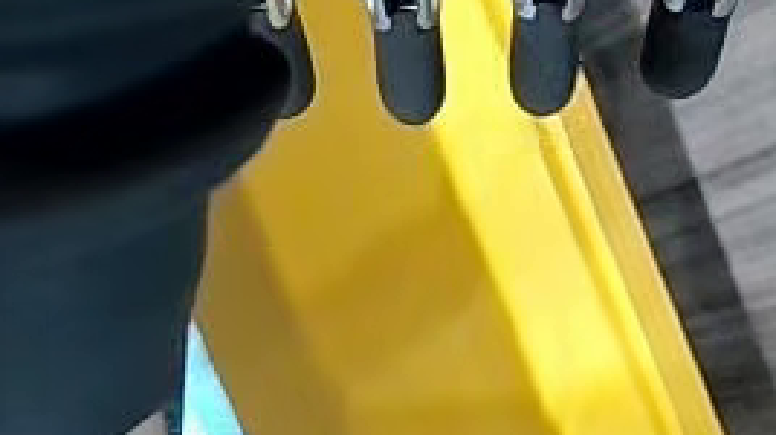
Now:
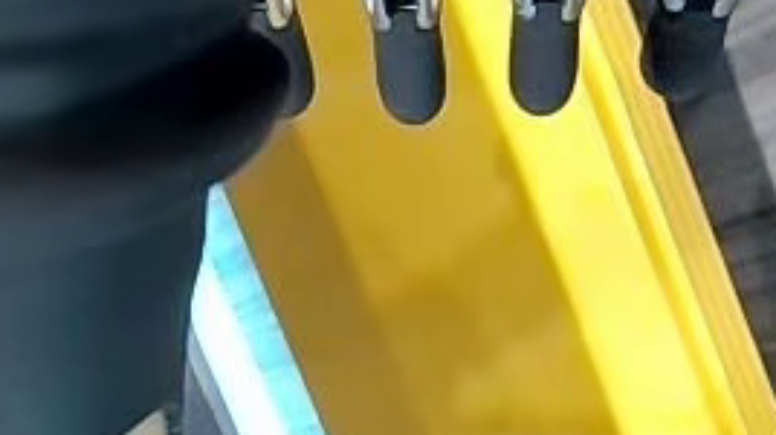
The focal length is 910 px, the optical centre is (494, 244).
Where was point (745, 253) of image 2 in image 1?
[665, 229]
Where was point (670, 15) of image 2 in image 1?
on the gripper
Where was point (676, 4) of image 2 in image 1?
on the gripper
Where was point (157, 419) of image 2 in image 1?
on the gripper
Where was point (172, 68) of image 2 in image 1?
on the gripper
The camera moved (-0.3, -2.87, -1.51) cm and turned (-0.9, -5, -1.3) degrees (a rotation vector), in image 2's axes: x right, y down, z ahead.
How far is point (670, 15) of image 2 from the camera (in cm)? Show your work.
In image 1: it moves with the camera, so can't triangulate
Depth by eye ~ 15.9 cm
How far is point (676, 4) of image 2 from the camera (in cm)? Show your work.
In image 1: it moves with the camera, so can't triangulate
Depth by eye ~ 15.6 cm
